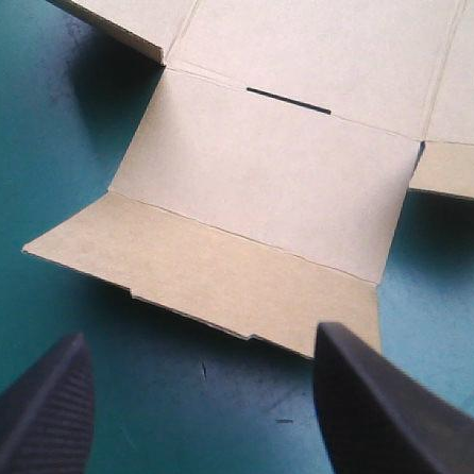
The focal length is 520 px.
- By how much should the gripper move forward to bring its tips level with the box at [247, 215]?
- Estimated 21.1 centimeters.
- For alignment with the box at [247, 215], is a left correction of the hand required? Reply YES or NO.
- NO
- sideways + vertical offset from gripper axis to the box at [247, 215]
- Go 3.3 centimeters to the right and 3.7 centimeters down.
